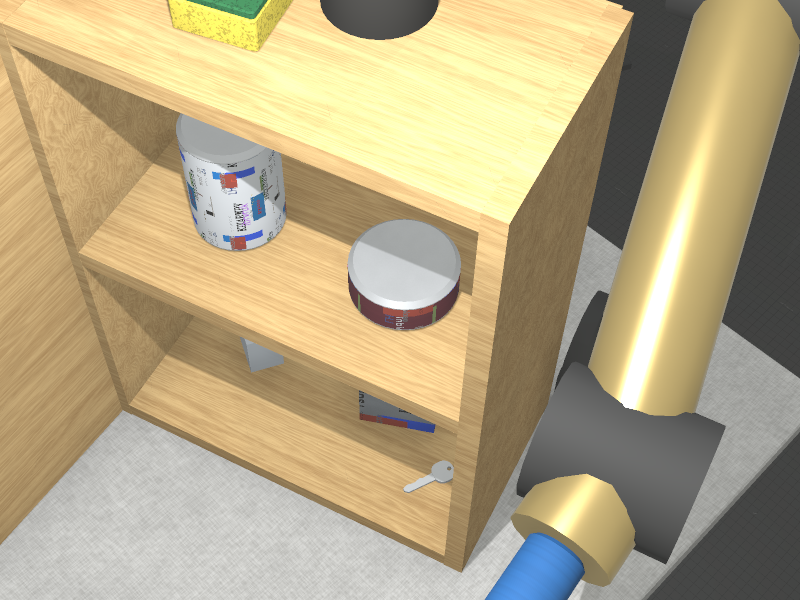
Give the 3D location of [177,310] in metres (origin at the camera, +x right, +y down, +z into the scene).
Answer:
(-0.212, 0.010, 1.161)

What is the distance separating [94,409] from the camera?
43.68 inches

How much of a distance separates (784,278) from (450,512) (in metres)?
1.352

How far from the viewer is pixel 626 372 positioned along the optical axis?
2.428ft

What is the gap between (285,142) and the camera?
28.13 inches

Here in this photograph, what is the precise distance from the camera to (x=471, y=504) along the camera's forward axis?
96.2cm

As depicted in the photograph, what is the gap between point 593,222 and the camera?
2.228 metres

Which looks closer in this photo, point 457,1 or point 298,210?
point 457,1

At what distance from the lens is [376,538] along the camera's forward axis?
108.8 cm

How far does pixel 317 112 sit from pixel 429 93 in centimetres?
6.9

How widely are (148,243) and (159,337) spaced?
20.8 centimetres

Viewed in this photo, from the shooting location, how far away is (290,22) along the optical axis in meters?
0.765

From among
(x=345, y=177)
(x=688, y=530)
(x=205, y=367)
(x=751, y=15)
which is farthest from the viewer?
(x=205, y=367)

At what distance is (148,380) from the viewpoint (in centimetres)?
116.0

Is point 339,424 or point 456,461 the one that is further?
point 339,424

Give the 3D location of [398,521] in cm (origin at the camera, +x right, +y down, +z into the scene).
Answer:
(-0.1, 19.6, 107.9)

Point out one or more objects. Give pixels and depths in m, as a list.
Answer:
- can (231, 186): 0.888 m

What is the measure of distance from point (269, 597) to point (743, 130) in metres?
0.574
